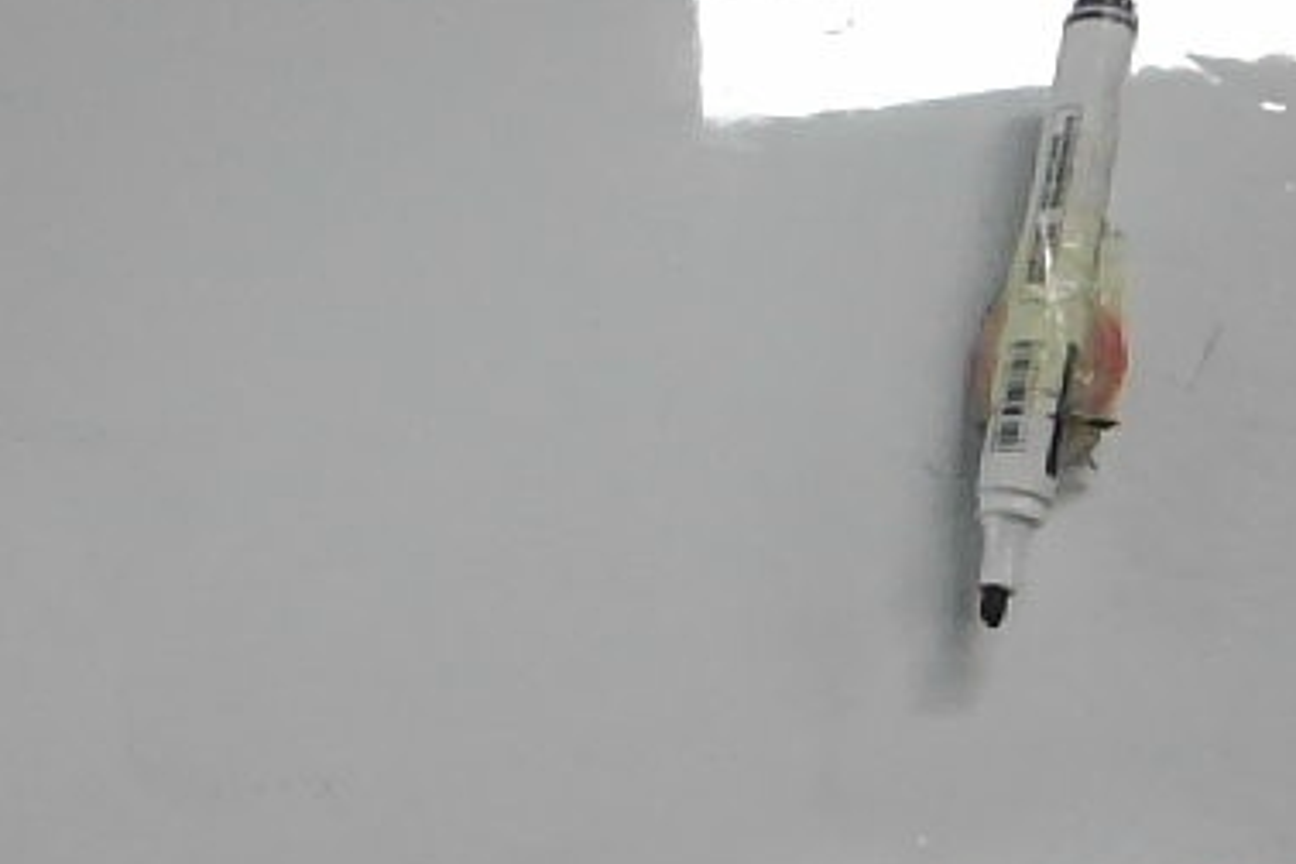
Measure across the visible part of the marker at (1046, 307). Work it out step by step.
True size ≈ 2.3 cm
Edge pixels: (995, 304), (1111, 313)
Size in pixels = sqrt((1111 - 995)^2 + (313 - 304)^2) = 116 px
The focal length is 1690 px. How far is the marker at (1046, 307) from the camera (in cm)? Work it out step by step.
Distance from the camera = focal length * true size / size in pixels = 1690 * 2.3 / 116 = 33.5 cm
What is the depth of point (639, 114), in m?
0.38
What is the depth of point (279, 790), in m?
0.34
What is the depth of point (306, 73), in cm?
38.3
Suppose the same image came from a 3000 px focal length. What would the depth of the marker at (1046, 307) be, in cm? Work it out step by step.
Distance from the camera = focal length * true size / size in pixels = 3000 * 2.3 / 116 = 59.5 cm
